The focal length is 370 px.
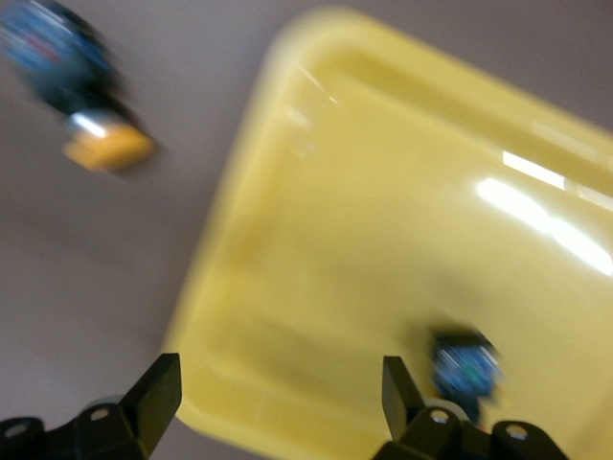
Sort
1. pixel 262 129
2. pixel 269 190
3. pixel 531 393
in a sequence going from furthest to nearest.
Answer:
pixel 531 393 → pixel 269 190 → pixel 262 129

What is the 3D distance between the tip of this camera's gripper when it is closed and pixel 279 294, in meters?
0.089

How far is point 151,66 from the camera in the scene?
0.217 metres

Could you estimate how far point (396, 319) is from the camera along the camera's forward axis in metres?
0.255

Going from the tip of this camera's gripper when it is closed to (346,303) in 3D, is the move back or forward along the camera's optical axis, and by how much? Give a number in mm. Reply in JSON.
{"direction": "forward", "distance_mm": 88}

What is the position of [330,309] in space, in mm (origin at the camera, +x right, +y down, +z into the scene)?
(15, 53, 253)

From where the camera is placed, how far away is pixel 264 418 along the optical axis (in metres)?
0.257

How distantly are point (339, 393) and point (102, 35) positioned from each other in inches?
10.96

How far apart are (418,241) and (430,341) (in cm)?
7.5

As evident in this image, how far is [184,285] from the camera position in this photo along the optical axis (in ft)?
0.817

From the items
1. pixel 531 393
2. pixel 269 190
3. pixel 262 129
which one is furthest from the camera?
pixel 531 393

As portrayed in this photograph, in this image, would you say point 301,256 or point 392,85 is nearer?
point 392,85

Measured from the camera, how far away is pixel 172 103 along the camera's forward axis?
0.727ft

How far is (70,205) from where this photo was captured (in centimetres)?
23.7

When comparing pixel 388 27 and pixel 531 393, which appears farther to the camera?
pixel 531 393

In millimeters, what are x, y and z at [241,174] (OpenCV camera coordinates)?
(-39, -33, 217)

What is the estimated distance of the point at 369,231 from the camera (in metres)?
0.240

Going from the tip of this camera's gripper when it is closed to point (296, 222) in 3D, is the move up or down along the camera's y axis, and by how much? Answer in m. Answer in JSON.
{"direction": "up", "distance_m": 0.065}

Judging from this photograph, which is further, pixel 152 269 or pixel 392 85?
pixel 152 269

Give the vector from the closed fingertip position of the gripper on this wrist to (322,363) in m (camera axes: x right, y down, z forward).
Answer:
(0.020, 0.035, 0.100)

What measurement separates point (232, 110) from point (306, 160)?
54 millimetres

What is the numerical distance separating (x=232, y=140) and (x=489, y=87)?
150 mm

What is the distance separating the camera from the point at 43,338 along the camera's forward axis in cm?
25.9

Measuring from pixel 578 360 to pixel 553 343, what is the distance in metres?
0.024

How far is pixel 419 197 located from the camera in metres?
0.235

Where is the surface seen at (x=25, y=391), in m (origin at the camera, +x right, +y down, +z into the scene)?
(-0.207, 0.117, 0.269)

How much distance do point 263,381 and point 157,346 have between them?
80mm
